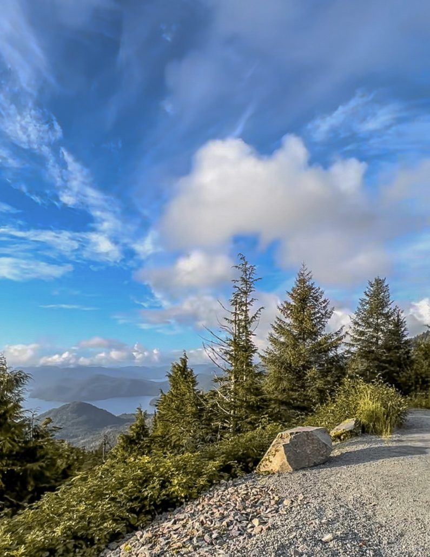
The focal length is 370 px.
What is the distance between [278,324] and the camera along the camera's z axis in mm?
15508

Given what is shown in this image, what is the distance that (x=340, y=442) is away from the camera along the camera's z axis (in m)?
6.39

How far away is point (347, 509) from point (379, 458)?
2051mm

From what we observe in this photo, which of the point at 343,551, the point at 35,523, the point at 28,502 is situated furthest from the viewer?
the point at 28,502

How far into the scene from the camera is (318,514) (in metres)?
3.55

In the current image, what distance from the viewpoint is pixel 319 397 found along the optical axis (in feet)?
44.2

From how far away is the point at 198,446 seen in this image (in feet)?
25.2

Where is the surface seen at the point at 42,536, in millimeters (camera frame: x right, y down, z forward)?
(-1537, 2296, 3266)

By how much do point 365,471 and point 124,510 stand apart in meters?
3.15

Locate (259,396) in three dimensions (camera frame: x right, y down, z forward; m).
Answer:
(1.44, 3.83, 11.93)

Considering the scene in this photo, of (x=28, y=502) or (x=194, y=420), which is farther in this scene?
(x=194, y=420)

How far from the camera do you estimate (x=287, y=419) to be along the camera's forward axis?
11.7 m

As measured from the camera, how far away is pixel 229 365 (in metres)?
12.1

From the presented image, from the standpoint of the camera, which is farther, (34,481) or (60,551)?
(34,481)

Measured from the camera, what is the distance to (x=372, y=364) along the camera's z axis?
17250mm

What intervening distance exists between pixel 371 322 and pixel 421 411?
28.2 ft

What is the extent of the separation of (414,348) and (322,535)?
687 inches

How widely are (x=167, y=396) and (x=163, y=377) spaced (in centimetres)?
156

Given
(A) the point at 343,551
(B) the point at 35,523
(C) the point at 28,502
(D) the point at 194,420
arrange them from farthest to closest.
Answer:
(D) the point at 194,420
(C) the point at 28,502
(B) the point at 35,523
(A) the point at 343,551

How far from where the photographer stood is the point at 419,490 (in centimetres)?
430

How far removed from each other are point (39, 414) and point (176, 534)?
4.29 metres

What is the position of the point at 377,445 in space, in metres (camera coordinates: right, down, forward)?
(2.69, 2.76, 6.07)

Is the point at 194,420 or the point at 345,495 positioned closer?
the point at 345,495
